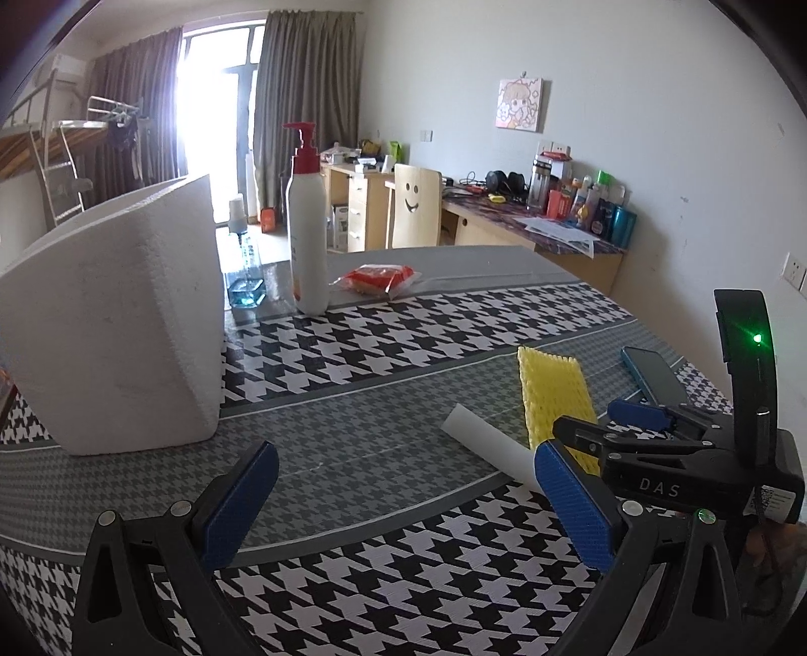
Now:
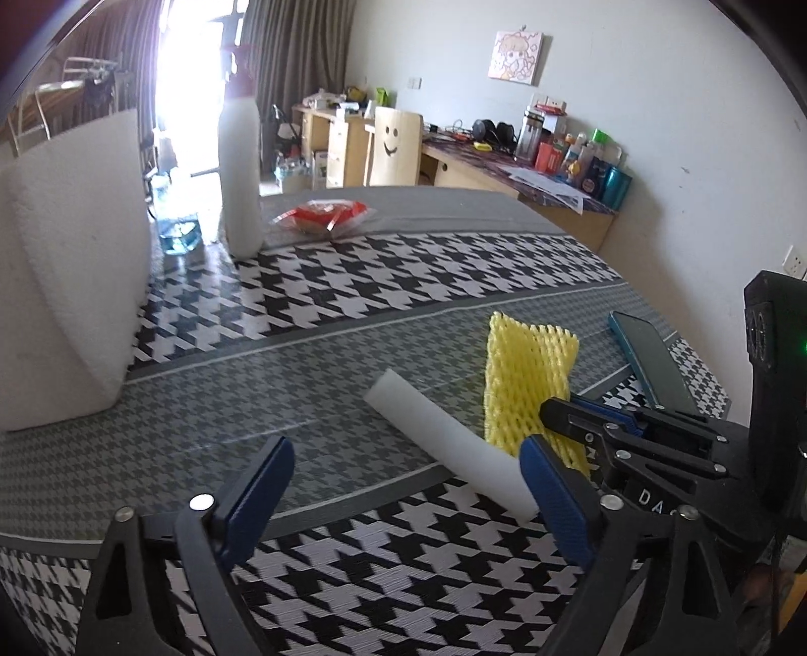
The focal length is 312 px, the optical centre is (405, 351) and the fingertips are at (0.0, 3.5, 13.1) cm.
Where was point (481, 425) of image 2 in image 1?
[527, 442]
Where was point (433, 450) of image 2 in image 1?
[495, 462]
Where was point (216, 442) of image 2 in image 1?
[323, 465]
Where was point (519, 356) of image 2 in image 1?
[546, 382]
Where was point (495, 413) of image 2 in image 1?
[535, 430]
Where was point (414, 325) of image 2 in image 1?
[468, 371]
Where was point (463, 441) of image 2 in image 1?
[518, 454]
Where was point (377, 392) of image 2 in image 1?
[450, 422]
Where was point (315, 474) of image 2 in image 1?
[410, 484]
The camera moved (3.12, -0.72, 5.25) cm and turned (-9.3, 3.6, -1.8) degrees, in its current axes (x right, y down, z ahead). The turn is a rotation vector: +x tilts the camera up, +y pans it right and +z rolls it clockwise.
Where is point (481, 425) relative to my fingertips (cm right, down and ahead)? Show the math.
Match in image 1: (527, 442)
Lens distortion: too large to triangulate
Depth ≈ 16.6 cm
Right of the camera ≈ 4.2 cm
Down from the camera ≈ 4.1 cm
Offset = (right, down, depth) - fingertips = (4.2, 4.1, 16.6) - (0.0, 3.5, 13.1) = (4.2, 0.6, 3.5) cm
Between the fingers? no
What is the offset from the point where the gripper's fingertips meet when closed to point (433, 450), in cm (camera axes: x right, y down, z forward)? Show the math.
Match in image 1: (495, 462)
Lens distortion: too large to triangulate
Depth ≈ 14.4 cm
Right of the camera ≈ 1.3 cm
Down from the camera ≈ 4.8 cm
Offset = (right, down, depth) - fingertips = (1.3, 4.8, 14.4) - (0.0, 3.5, 13.1) = (1.3, 1.3, 1.3) cm
Between the fingers? maybe
